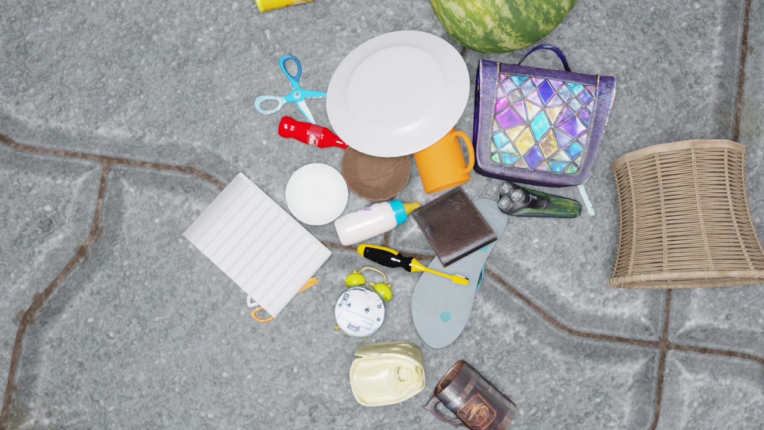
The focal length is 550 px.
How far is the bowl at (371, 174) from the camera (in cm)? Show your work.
Opposite edges: (341, 170), (411, 170)
Real span across the view: about 11.8 cm
Apparent span = 411 - 341 = 70 px
Depth = focal length * real span / apparent span = 550 * 11.8 / 70 = 92.7 cm
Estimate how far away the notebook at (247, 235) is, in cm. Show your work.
Opposite edges: (210, 202), (302, 286)
Real span across the view: about 20.8 cm
Apparent span = sqrt((302 - 210)^2 + (286 - 202)^2) = 125 px
Depth = focal length * real span / apparent span = 550 * 20.8 / 125 = 91.5 cm
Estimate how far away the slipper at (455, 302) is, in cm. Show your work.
Opposite edges: (489, 199), (429, 346)
Real span across the view: about 26.6 cm
Apparent span = sqrt((489 - 429)^2 + (346 - 199)^2) = 159 px
Depth = focal length * real span / apparent span = 550 * 26.6 / 159 = 92.0 cm
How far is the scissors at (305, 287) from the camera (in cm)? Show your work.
Opposite edges: (251, 317), (318, 280)
Real span across the view: about 12.8 cm
Apparent span = sqrt((318 - 251)^2 + (317 - 280)^2) = 77 px
Depth = focal length * real span / apparent span = 550 * 12.8 / 77 = 91.4 cm
